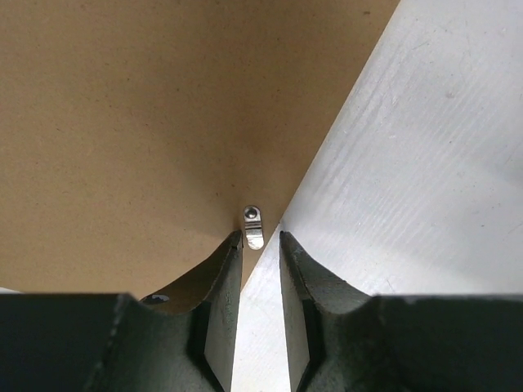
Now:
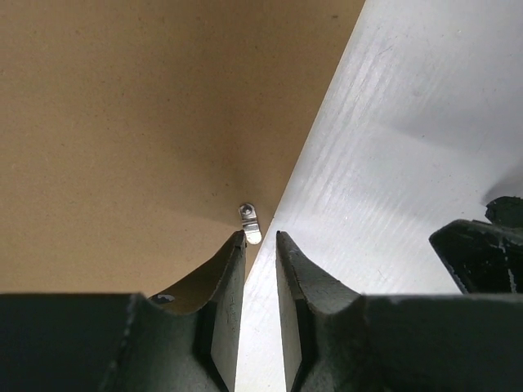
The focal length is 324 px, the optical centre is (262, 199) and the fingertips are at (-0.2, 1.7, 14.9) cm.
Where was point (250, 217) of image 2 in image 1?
[254, 221]
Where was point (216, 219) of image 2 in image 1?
[217, 220]
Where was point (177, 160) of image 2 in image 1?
[182, 155]
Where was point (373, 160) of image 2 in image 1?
[395, 164]
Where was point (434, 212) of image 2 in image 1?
[452, 223]
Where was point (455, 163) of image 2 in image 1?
[481, 173]
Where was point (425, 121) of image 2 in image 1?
[455, 125]
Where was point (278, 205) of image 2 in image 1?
[285, 210]
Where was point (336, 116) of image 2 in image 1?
[360, 113]
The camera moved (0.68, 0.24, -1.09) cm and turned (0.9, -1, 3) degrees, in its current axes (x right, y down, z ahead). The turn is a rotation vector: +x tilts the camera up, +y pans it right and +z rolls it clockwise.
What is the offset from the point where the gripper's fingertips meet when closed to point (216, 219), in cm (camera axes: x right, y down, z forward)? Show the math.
Same point in image 1: (217, 220)
Lens distortion: small
Corrected for the turn = (217, 220) rotated by (-0.9, 1, -3) degrees = (224, 227)
Shift in x = 224 - 216 = 8 px, too small to triangulate
Estimated depth ≈ 15.9 cm
Right of the camera = (x - centre x) * depth / focal length = (216 - 262) * 15.9 / 324 = -2.3 cm
Down from the camera = (y - centre y) * depth / focal length = (219 - 199) * 15.9 / 324 = 1.0 cm
From the fingertips = (right, down, depth) - fingertips = (-2.3, 1.0, 15.9) - (-0.2, 1.7, 14.9) = (-2.1, -0.7, 1.0) cm
Between the fingers? maybe
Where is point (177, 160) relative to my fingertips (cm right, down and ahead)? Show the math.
Same point in image 1: (182, 155)
Lens distortion: small
Corrected for the turn = (182, 155) rotated by (-0.9, 1, -3) degrees = (186, 164)
Shift in x = 186 - 177 = 9 px, too small to triangulate
Estimated depth ≈ 14.3 cm
Right of the camera = (x - centre x) * depth / focal length = (177 - 262) * 14.3 / 324 = -3.8 cm
Down from the camera = (y - centre y) * depth / focal length = (160 - 199) * 14.3 / 324 = -1.7 cm
From the fingertips = (right, down, depth) - fingertips = (-3.8, -1.7, 14.3) - (-0.2, 1.7, 14.9) = (-3.6, -3.4, -0.6) cm
Between the fingers? no
